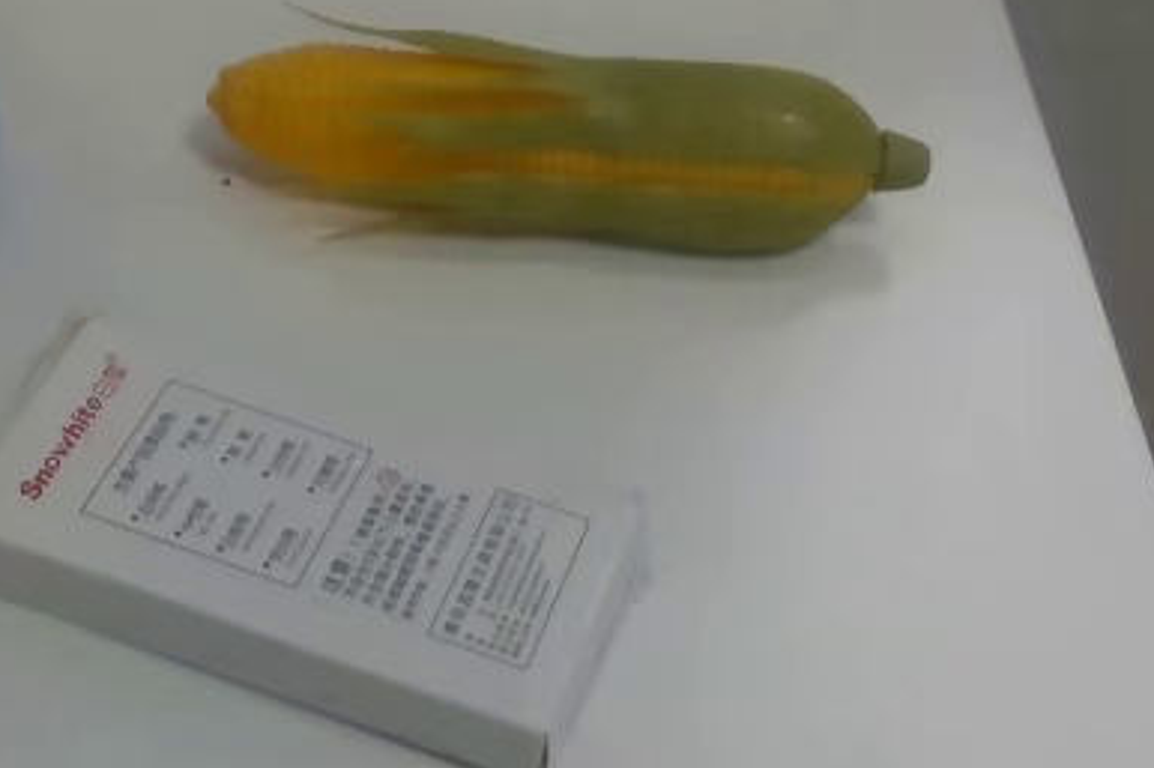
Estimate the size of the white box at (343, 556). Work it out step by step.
Real size: about 15.5 cm
Edge pixels: (0, 430), (600, 651)
Apparent size = sqrt((600 - 0)^2 + (651 - 430)^2) = 639 px
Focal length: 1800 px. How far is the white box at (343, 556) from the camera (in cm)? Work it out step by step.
Distance from the camera = focal length * real size / apparent size = 1800 * 15.5 / 639 = 43.7 cm
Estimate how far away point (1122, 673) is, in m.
0.447
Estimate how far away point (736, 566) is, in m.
0.462
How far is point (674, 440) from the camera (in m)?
0.486
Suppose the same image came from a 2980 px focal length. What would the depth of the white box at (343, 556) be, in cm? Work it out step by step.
Distance from the camera = focal length * real size / apparent size = 2980 * 15.5 / 639 = 72.3 cm
